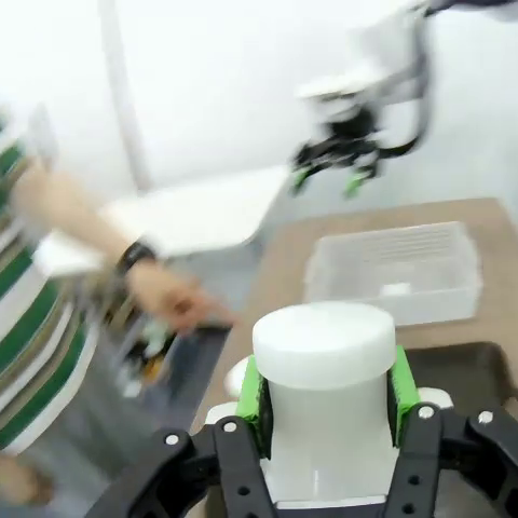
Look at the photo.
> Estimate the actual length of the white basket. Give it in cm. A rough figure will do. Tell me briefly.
The span of the white basket along its longest direction is 30 centimeters.
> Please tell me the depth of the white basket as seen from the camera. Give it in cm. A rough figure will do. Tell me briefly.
The white basket has a depth from the camera of 75 centimeters.
